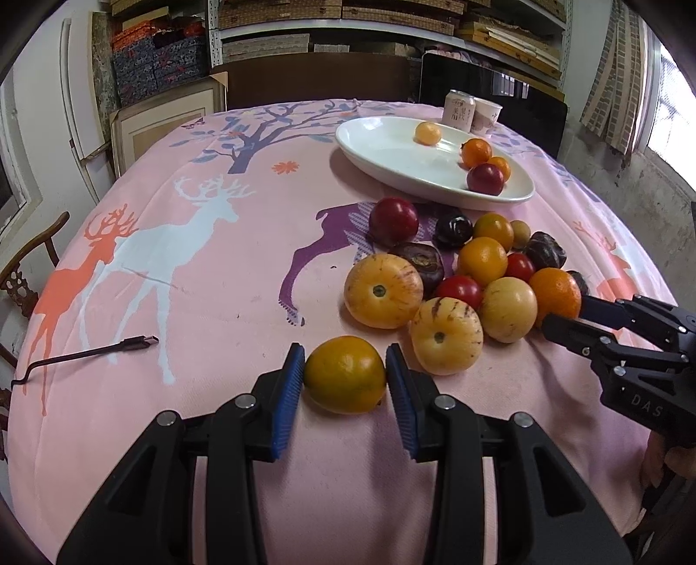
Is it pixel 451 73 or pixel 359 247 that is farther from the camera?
pixel 451 73

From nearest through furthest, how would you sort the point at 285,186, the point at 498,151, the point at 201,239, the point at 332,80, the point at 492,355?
the point at 492,355
the point at 201,239
the point at 285,186
the point at 498,151
the point at 332,80

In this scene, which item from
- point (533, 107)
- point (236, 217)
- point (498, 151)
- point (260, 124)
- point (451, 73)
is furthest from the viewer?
point (451, 73)

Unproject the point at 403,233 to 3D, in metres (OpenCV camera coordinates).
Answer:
(0.043, -0.038, 0.187)

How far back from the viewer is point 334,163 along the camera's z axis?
29.8 cm

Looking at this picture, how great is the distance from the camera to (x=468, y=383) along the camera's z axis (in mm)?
133

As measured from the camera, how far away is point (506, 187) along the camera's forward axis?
0.921ft

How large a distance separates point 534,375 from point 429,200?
0.19m

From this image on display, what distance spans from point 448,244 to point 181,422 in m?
0.21

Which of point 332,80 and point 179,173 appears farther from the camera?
point 332,80

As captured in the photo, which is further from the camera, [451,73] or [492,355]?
[451,73]

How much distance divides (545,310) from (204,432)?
0.637ft

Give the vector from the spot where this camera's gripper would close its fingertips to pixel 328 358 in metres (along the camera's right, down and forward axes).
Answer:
(-0.006, -0.005, -0.024)

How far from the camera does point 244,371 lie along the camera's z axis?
0.437 ft

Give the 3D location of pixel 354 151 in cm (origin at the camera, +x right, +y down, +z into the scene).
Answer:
(1.0, -13.0, 23.4)

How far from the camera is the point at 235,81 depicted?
0.84m

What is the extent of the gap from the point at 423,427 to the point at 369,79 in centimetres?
130.0

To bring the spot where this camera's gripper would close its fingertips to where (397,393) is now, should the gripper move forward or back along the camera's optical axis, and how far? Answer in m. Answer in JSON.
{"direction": "back", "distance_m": 0.038}

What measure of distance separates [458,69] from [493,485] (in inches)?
123.38

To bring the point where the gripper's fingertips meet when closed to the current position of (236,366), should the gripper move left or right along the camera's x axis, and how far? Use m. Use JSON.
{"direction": "left", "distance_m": 0.059}

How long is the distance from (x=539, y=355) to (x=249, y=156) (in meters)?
0.38

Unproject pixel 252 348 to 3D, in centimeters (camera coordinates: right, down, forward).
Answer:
(-5.2, 3.5, 14.3)

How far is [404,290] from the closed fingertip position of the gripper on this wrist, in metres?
0.05

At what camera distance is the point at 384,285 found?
13.9 cm

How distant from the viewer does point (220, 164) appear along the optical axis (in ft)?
0.98

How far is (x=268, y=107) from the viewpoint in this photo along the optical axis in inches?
20.07

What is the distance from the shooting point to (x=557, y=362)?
0.14 metres
